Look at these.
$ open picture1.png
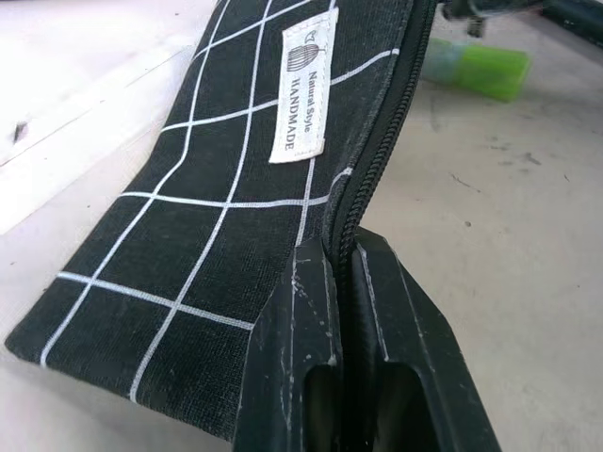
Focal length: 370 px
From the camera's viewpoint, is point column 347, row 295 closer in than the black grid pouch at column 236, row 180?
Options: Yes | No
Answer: Yes
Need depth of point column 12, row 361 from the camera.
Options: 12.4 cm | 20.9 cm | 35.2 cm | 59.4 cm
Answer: 12.4 cm
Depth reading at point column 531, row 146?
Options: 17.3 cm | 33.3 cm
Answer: 17.3 cm
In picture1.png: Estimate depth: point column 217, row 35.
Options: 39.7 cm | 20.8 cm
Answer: 20.8 cm
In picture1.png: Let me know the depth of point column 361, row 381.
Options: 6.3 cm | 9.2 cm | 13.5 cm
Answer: 6.3 cm
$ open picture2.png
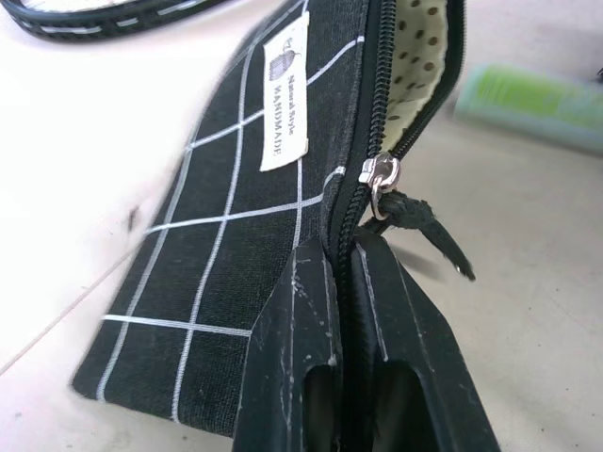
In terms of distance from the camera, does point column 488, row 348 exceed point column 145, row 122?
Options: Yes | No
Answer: No
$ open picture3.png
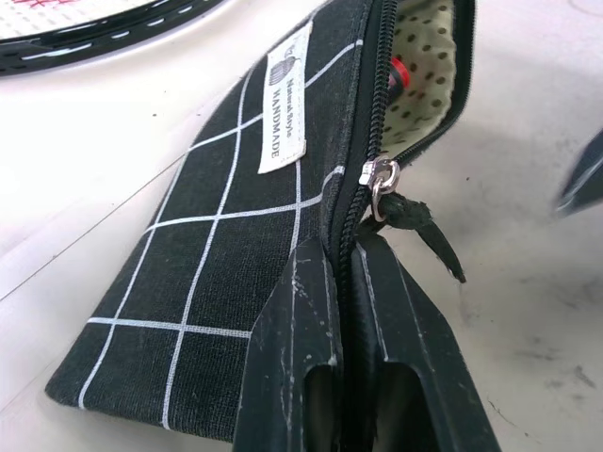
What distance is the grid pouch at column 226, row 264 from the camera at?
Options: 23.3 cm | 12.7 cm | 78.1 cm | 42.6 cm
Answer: 12.7 cm
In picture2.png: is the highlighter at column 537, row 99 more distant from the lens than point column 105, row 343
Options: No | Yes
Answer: Yes
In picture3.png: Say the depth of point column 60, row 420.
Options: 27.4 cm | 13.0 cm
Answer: 13.0 cm
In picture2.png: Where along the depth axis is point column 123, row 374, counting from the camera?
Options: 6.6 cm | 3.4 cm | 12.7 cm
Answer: 12.7 cm
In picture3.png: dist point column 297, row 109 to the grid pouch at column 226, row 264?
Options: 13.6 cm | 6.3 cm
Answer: 6.3 cm
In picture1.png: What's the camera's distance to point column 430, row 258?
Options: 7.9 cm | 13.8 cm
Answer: 13.8 cm
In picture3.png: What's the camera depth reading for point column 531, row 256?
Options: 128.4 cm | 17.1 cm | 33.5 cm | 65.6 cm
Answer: 17.1 cm
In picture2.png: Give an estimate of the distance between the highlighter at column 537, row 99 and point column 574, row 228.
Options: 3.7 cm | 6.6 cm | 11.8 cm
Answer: 6.6 cm
